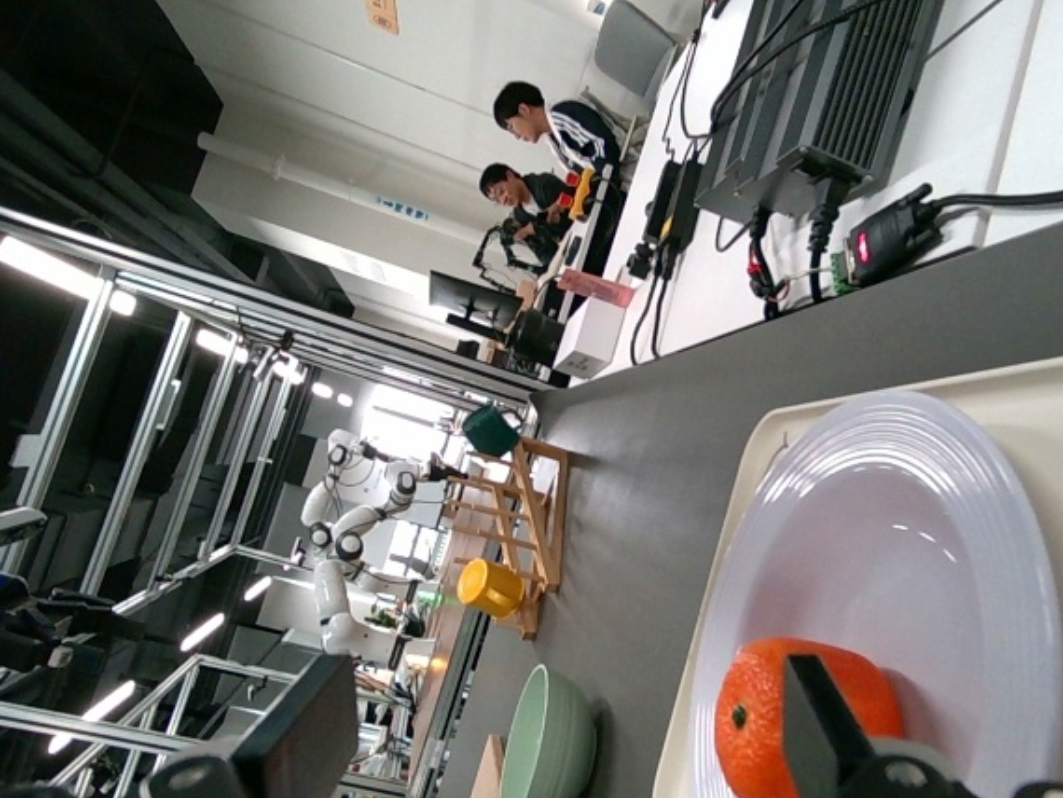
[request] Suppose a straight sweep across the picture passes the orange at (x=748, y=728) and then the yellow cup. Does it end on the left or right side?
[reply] Left
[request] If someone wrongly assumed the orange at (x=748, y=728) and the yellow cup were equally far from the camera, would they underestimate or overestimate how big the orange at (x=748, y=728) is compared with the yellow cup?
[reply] Overestimate
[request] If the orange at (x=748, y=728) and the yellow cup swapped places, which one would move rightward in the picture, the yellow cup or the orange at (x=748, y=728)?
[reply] The yellow cup
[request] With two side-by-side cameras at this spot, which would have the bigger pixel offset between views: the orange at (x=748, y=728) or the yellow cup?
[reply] The orange
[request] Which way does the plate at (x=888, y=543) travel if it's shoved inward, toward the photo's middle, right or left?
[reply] Left
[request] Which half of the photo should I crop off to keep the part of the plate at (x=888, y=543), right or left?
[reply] Left
